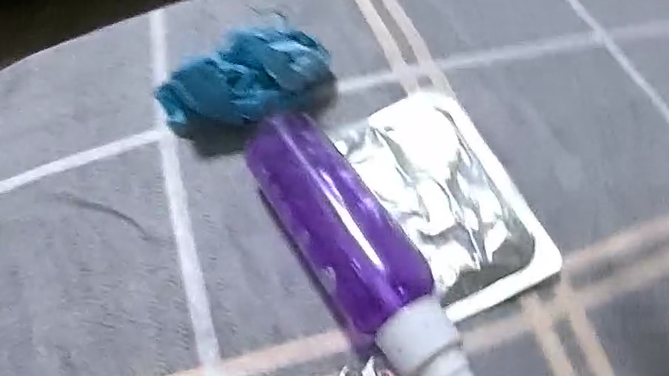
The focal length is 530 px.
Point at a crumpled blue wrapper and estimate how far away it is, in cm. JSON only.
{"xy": [240, 85], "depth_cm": 21.8}
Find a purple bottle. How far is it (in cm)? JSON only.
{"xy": [336, 232], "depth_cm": 16.8}
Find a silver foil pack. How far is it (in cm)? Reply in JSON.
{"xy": [468, 193], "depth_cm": 18.9}
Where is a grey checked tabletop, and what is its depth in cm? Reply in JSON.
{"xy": [64, 287], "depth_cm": 20.0}
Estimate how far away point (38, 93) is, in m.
0.262
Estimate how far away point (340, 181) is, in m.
0.179
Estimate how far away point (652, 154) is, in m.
0.198
